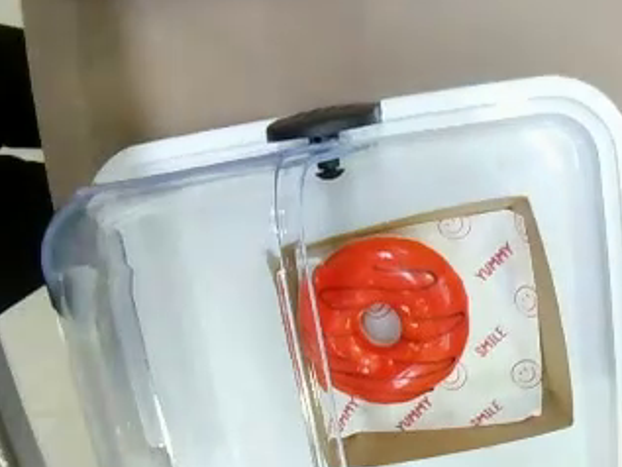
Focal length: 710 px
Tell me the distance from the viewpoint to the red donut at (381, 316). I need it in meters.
The depth is 0.371 metres.

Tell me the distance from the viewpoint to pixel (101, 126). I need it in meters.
The depth is 0.420 metres.

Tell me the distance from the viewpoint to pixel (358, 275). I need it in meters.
The depth is 0.366 metres.

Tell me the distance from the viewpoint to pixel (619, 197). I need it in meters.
The depth is 0.344 metres.

